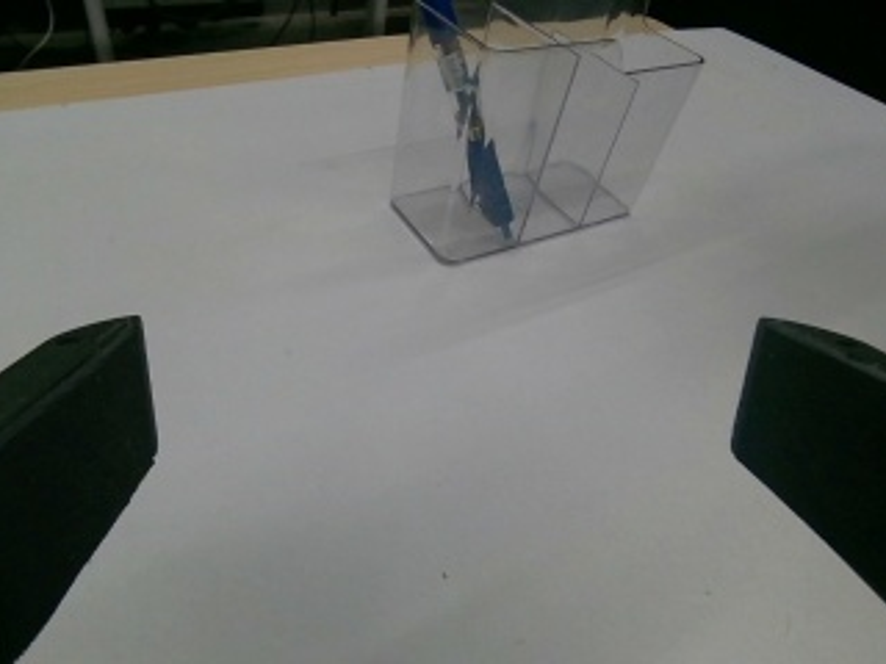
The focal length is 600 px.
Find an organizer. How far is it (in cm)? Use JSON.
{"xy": [549, 84], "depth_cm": 23.6}
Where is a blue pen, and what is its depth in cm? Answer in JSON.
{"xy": [488, 186], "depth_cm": 26.3}
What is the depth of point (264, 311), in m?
0.25
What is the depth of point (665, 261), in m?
0.31
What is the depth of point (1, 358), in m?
0.22
